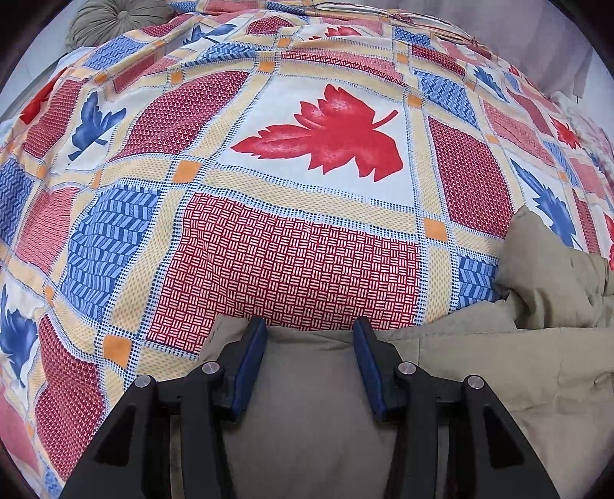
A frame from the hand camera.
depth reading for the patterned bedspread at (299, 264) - 125 millimeters
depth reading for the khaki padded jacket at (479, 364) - 99 millimeters
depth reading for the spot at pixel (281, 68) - 198 millimeters
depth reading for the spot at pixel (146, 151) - 145 millimeters
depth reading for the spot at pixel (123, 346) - 92 millimeters
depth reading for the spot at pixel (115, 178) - 137 millimeters
